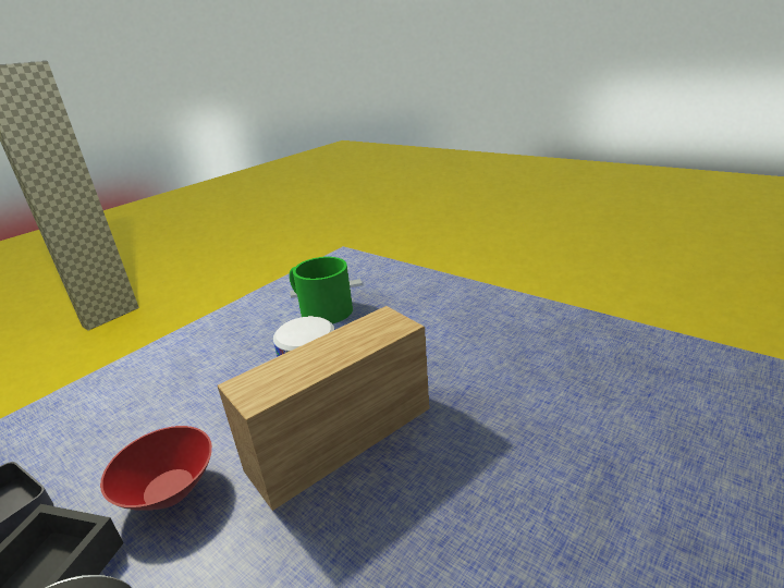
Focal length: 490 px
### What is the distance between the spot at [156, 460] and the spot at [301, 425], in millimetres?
192 mm.

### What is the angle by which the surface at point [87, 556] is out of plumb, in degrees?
0 deg.

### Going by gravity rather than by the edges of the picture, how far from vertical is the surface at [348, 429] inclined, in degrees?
0 deg.

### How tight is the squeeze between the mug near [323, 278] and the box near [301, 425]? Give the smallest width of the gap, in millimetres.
195 mm.

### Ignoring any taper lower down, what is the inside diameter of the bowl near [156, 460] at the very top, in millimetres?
104 mm.

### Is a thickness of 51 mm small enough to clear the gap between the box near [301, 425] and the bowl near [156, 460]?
No.

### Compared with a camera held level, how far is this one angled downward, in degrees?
28 deg.

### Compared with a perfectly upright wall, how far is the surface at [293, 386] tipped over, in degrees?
90 deg.

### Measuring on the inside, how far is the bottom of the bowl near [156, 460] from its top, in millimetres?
37 mm.

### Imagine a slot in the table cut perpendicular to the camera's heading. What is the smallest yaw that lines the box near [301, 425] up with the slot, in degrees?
39 deg.

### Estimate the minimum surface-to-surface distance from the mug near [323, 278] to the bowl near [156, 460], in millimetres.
292 mm.

